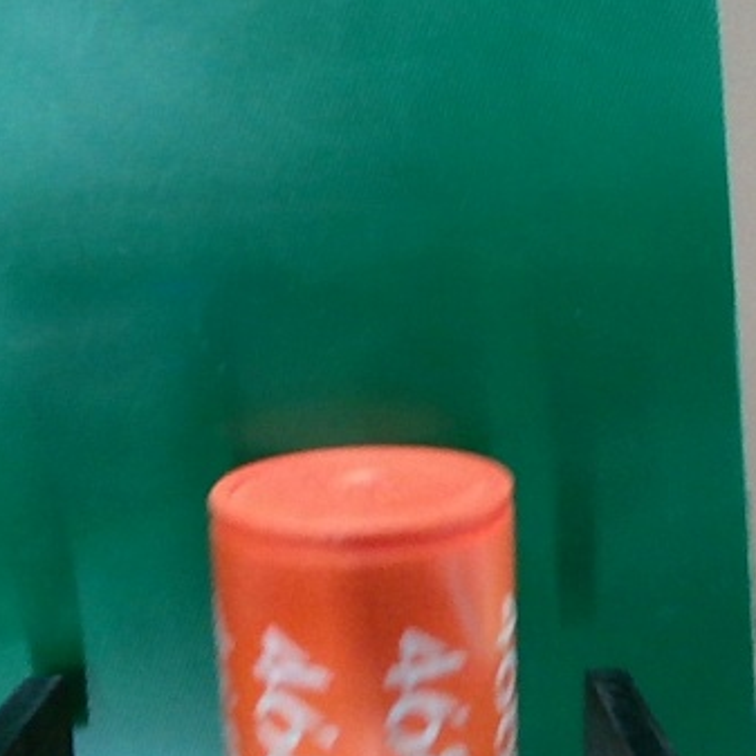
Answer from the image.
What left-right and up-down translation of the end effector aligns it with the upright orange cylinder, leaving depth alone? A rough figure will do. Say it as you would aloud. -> right: one centimetre; up: three centimetres
